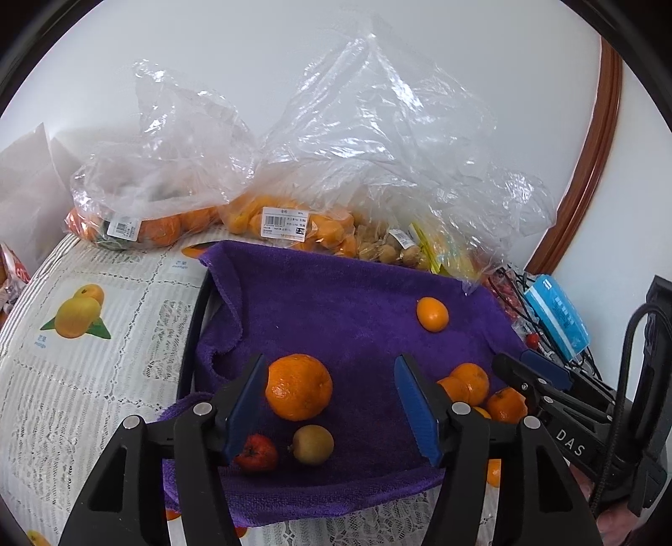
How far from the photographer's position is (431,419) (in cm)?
7.1

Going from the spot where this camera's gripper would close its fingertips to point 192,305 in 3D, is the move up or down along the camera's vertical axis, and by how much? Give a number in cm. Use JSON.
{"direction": "up", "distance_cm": 2.3}

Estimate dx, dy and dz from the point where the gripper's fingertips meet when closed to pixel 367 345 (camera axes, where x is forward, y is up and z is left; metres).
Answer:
(0.092, -0.012, -0.032)

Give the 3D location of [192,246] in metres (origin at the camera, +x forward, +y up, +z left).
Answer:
(0.256, 0.050, 0.155)

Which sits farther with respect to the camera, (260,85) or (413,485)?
(260,85)

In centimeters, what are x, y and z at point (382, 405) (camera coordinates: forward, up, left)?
(18.1, -8.7, -3.9)

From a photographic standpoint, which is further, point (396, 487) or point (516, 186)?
point (516, 186)

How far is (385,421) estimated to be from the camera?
0.171 meters

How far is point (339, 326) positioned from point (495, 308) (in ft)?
0.690

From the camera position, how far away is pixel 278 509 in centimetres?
8.8

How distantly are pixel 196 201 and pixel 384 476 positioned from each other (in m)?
0.228

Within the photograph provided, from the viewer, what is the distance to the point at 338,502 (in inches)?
3.84

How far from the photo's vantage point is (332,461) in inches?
5.44

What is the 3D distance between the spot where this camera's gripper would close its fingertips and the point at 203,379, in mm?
81

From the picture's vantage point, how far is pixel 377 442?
0.511ft

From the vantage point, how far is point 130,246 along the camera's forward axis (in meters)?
0.210

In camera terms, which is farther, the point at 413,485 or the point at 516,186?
the point at 516,186

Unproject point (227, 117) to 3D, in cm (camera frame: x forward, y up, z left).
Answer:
(15.0, 13.1, 7.9)

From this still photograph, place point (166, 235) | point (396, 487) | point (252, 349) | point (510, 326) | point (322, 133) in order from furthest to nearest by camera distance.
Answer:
point (510, 326), point (166, 235), point (252, 349), point (322, 133), point (396, 487)

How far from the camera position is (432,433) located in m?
0.069

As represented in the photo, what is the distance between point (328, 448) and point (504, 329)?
0.255m

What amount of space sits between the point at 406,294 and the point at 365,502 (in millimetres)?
226

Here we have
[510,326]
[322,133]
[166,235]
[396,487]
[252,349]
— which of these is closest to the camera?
[396,487]

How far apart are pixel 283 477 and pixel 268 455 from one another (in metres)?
0.024

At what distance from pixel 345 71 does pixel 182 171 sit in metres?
0.151

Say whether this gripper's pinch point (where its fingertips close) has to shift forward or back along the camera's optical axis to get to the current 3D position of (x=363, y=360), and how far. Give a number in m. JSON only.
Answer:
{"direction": "forward", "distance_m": 0.078}

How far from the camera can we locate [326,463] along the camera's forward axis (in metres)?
0.136
